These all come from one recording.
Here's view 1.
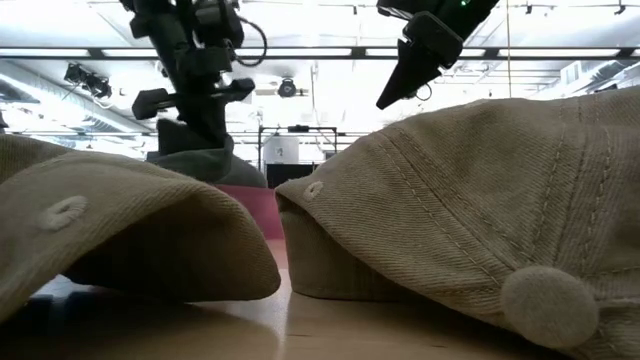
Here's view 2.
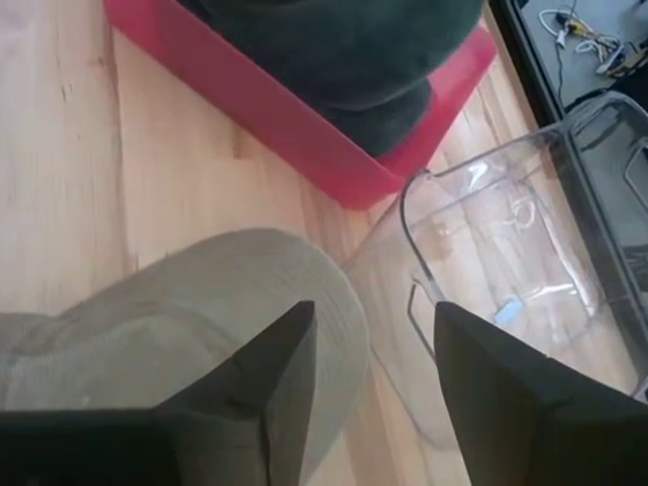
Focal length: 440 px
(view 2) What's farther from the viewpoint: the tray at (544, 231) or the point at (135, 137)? tray at (544, 231)
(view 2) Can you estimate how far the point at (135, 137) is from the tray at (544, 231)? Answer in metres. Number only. 0.343
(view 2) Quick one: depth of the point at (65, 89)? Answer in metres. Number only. 0.280
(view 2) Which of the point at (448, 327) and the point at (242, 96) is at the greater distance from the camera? point at (242, 96)
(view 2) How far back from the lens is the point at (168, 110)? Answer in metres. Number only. 0.300
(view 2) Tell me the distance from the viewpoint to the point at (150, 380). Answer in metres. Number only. 0.181
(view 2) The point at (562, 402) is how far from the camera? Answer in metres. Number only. 0.059
